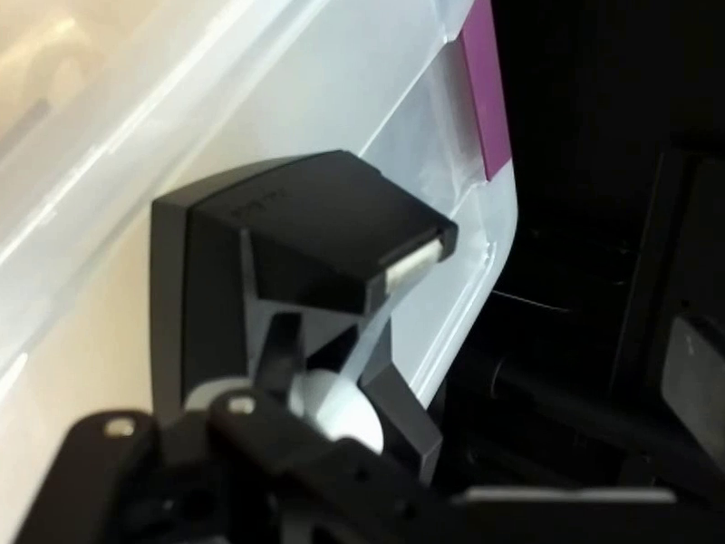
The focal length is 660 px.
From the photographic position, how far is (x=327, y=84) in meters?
0.22

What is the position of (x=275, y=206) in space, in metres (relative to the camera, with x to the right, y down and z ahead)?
(-0.021, -0.016, 0.159)

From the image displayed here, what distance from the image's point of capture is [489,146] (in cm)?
34.1

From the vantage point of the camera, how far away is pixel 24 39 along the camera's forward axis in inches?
11.33

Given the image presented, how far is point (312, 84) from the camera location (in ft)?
0.69

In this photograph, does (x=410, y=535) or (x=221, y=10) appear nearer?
(x=410, y=535)

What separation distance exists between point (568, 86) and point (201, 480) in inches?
23.26

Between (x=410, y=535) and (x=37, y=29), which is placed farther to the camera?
(x=37, y=29)

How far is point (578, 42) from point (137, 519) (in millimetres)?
600

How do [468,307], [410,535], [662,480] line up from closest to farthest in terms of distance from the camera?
[410,535] < [468,307] < [662,480]

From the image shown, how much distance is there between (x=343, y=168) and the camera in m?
0.18

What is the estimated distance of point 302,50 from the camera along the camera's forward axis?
0.20 m

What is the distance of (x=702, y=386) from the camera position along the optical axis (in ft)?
0.47

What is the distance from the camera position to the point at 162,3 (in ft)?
0.54

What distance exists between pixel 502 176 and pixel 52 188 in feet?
0.90

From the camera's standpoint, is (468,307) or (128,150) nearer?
(128,150)

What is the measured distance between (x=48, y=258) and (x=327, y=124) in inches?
4.18

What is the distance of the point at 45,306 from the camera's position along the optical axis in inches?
6.10

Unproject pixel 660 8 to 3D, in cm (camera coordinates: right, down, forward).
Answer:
(24.5, -21.7, 54.3)

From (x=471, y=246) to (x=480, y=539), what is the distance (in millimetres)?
310

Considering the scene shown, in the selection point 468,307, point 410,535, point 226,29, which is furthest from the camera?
point 468,307

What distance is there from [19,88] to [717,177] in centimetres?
53.2

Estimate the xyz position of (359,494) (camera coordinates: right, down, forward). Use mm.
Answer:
(0, 29, 86)
